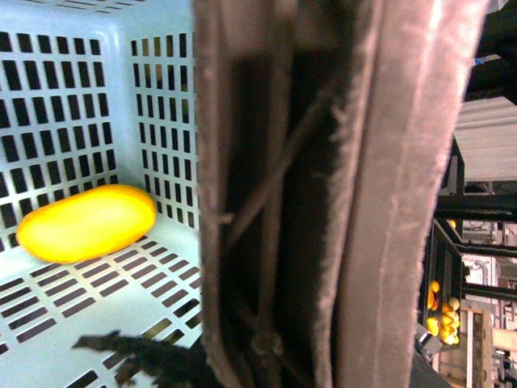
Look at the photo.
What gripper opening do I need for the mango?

2.3 in

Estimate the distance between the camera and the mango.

10.6 in

